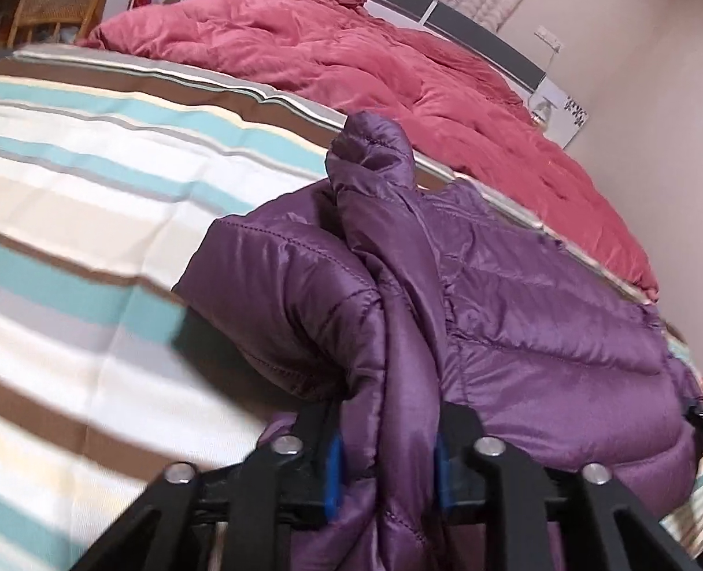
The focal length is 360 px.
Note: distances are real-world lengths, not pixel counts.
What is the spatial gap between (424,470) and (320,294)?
6.0cm

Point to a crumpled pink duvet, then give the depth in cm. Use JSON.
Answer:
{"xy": [384, 61], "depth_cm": 66.8}

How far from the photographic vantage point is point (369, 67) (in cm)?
63.5

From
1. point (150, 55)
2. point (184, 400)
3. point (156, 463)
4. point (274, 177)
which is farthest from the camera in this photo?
point (150, 55)

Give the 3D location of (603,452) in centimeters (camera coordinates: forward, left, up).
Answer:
(14.4, -13.8, -9.4)

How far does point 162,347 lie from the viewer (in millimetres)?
146

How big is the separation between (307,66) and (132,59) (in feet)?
0.934

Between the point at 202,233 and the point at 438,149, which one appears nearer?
the point at 202,233

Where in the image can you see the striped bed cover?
(66,207)

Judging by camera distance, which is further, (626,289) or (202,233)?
(626,289)

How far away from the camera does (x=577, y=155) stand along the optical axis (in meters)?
2.076

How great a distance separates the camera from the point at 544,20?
160.7 cm

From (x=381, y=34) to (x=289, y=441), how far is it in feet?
5.525

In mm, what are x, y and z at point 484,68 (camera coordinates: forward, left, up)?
(1640, -727, 1247)

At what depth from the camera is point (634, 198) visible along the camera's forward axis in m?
1.517

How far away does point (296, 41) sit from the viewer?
25.33 inches

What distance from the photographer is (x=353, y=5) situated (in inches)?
56.50

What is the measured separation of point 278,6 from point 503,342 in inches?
36.24

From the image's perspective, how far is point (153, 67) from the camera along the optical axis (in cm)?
30.9

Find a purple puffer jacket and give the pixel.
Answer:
(529, 322)
